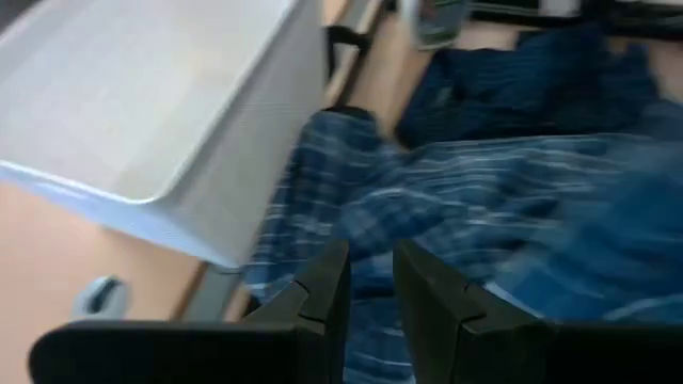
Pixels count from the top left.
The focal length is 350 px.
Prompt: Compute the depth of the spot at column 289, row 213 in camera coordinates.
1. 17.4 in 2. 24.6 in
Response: 1.

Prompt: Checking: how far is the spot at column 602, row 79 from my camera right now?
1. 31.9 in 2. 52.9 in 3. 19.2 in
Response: 3.

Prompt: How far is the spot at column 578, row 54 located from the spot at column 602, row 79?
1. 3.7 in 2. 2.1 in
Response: 2.

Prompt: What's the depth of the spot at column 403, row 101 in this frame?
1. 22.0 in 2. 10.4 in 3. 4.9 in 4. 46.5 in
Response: 1.

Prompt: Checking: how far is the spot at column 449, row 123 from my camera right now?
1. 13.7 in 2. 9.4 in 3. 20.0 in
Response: 3.

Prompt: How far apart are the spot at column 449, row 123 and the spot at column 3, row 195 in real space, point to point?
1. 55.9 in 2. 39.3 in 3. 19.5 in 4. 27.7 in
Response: 4.

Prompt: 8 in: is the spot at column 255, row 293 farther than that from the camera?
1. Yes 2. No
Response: 1.

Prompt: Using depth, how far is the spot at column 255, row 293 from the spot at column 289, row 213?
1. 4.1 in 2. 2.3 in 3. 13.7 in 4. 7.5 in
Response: 1.

